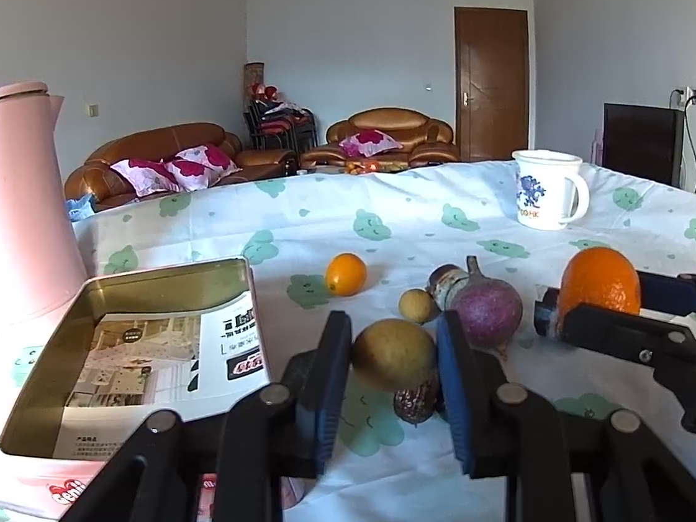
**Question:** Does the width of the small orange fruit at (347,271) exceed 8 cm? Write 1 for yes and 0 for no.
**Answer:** 0

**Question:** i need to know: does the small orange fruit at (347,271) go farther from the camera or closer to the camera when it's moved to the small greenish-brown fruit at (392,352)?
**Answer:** closer

